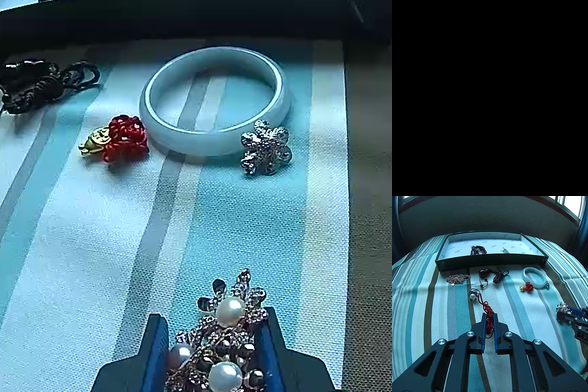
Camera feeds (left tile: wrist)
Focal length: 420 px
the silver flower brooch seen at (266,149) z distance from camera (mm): 160
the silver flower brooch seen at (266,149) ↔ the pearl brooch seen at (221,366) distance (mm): 88
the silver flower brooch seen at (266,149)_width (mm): 18
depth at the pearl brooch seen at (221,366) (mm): 104
